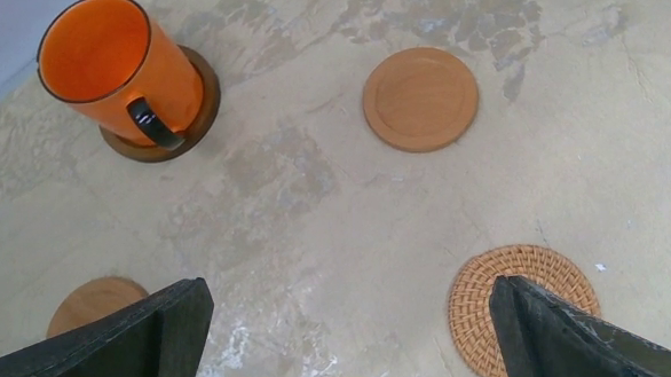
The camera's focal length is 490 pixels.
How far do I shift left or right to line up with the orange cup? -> Left by 20.6 centimetres
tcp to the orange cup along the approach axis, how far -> 26.6 centimetres
